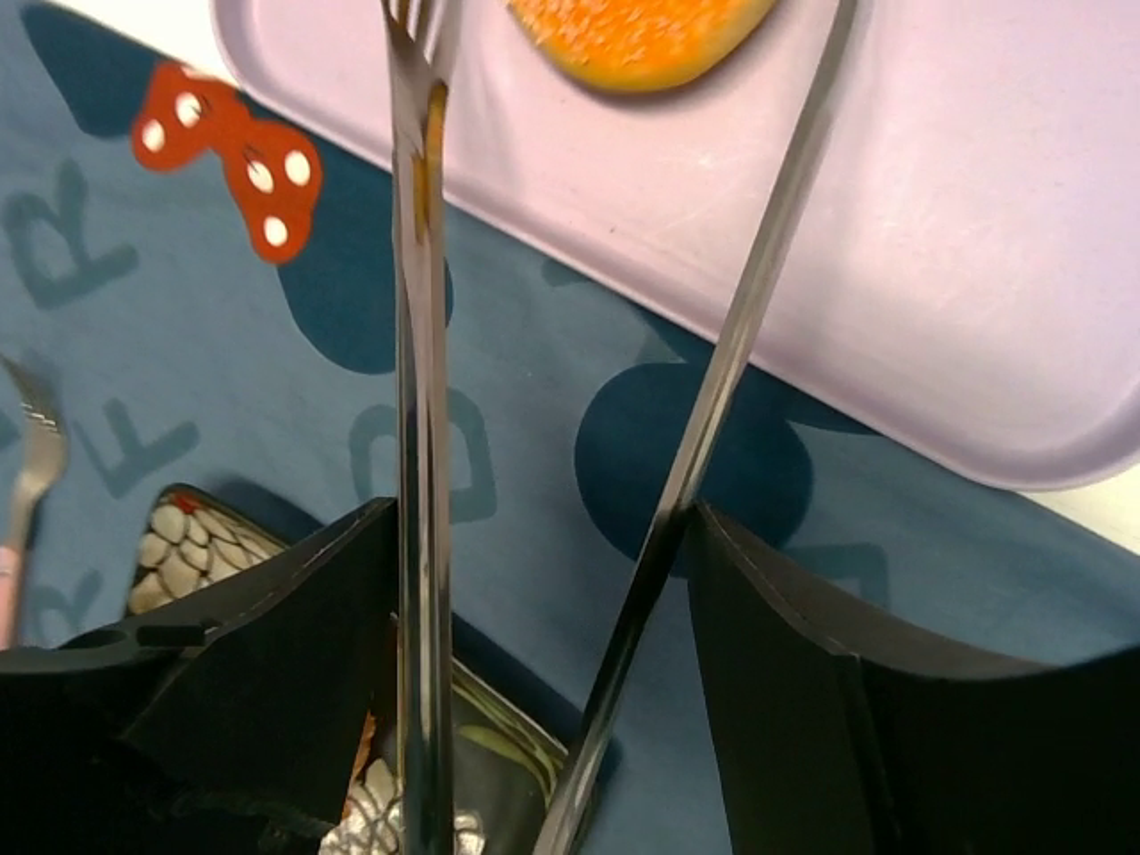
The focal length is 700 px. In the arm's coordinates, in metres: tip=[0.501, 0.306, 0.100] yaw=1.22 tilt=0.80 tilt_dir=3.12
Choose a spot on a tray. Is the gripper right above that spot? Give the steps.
Tray: pixel (955, 303)
Where the gripper would land: (623, 461)
Offset right in the picture ≈ 0.090 m
Offset up in the picture ≈ 0.048 m
Picture right, in the arm's axes = (cos(yaw), sin(yaw)) = (cos(1.22), sin(1.22)) = (0.344, 0.939)
Picture up, in the arm's axes = (-sin(yaw), cos(yaw)) = (-0.939, 0.344)
Move = offset right × picture right + offset up × picture up = 0.090 × (0.344, 0.939) + 0.048 × (-0.939, 0.344) = (-0.014, 0.101) m
Target = tip + move = (0.501, 0.306) + (-0.014, 0.101) = (0.487, 0.407) m
Distance to move = √((-0.014)² + 0.101²) = 0.102 m
Lined up (within 0.02 m)? 0.102 ≥ 0.02, so no
